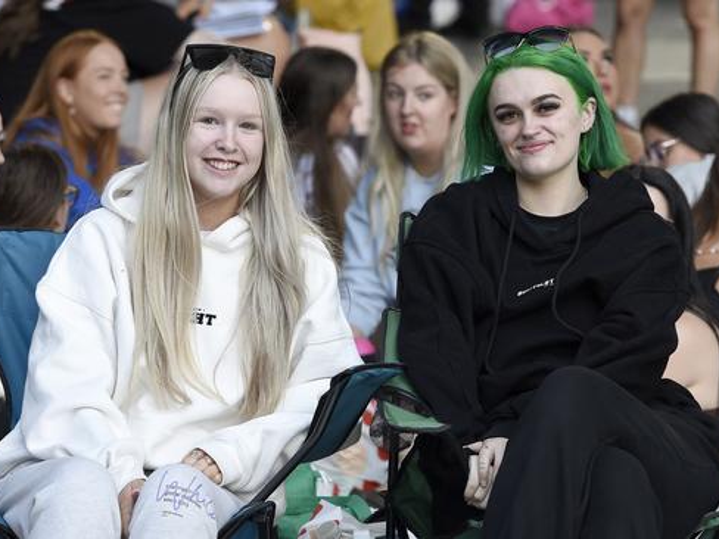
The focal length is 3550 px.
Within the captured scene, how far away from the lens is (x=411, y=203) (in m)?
12.4

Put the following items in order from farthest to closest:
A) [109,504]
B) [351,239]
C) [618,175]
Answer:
[351,239] → [618,175] → [109,504]

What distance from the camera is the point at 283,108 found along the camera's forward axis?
44.8ft

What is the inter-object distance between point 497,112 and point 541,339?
63 cm

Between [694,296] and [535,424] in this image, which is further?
[694,296]

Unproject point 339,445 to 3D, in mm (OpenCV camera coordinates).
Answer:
(-46, 404, 8147)

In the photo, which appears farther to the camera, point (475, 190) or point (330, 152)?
point (330, 152)

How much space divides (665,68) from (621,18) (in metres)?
4.10

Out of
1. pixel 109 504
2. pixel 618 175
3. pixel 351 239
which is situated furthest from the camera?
pixel 351 239

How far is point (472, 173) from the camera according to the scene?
30.0 feet

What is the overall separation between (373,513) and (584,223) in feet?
3.62

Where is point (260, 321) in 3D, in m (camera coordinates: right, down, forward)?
(-0.24, 0.12, 8.44)

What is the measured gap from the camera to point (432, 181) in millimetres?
12476

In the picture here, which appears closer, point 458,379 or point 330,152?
point 458,379

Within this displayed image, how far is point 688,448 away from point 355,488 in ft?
8.26

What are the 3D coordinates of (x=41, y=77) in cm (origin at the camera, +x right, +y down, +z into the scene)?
(-120, -73, 1347)

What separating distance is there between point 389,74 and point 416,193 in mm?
511

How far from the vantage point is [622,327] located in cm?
834

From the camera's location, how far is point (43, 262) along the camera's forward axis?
8.91m

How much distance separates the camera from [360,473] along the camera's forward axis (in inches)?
418

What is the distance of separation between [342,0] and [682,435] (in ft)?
27.5

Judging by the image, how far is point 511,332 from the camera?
8590 mm

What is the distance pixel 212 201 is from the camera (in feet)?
28.5
